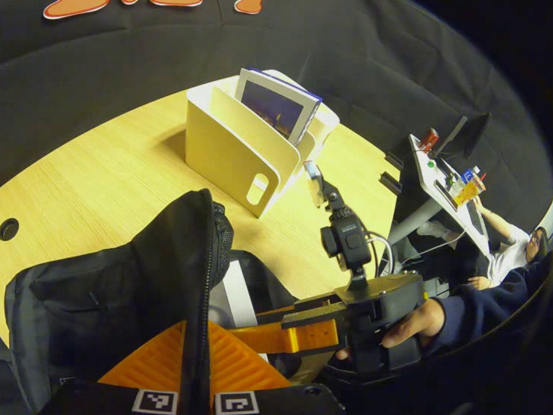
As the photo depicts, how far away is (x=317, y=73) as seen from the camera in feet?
2.69

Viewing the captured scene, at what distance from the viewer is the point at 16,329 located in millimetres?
134

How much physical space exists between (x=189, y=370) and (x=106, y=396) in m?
0.04

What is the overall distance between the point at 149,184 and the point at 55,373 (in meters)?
0.42

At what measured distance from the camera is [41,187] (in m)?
0.32

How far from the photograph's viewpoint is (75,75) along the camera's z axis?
0.29 meters

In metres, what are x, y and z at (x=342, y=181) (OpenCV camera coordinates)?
(0.193, -0.086, 0.676)

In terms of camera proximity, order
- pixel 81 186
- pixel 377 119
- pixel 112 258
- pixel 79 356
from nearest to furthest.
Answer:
pixel 79 356 < pixel 112 258 < pixel 81 186 < pixel 377 119

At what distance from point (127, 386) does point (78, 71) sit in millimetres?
566

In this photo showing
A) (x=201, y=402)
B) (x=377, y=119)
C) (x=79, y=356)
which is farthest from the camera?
(x=377, y=119)

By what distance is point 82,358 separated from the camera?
0.17 m

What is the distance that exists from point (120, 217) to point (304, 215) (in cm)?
37.5

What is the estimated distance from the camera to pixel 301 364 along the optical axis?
0.33m

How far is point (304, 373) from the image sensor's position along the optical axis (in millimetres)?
319

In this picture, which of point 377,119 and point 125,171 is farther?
point 377,119

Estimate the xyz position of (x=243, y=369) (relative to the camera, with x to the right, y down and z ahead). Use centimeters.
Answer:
(-0.8, 7.7, 8.2)

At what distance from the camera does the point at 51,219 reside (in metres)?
0.29

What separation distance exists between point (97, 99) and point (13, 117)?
21.1 cm

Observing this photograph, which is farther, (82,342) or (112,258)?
(112,258)

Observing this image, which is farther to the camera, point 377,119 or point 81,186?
point 377,119

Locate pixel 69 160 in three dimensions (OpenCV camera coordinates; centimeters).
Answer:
(-43.9, -13.9, 38.2)

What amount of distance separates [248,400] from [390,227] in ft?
2.24

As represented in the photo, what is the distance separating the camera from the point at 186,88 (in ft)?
2.18
